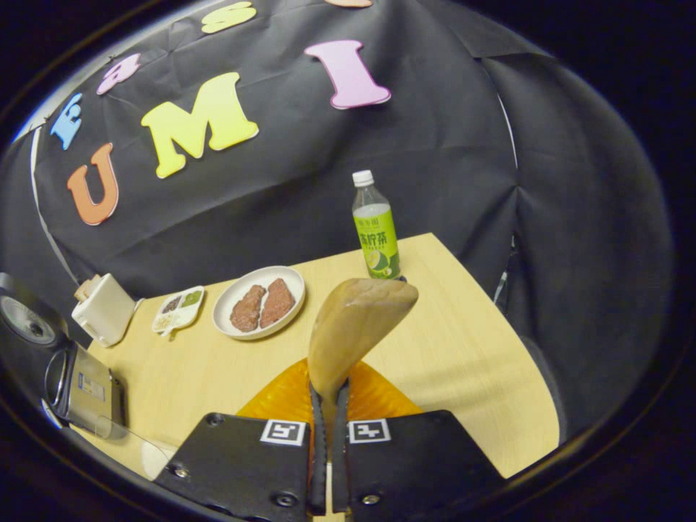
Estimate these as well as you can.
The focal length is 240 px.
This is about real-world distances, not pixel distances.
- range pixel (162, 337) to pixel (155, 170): 21.5 inches
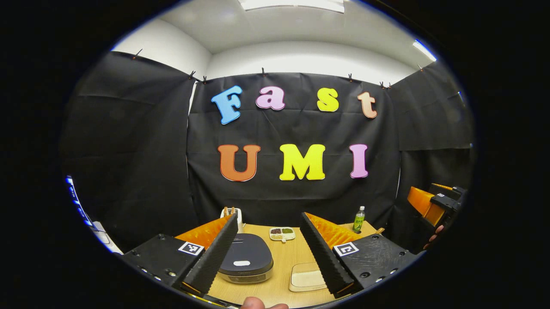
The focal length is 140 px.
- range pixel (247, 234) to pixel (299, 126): 32.4 inches
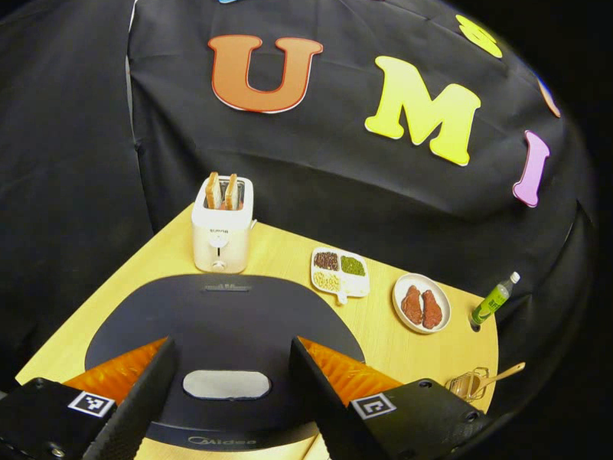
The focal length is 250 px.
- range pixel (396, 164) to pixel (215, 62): 23.7 inches
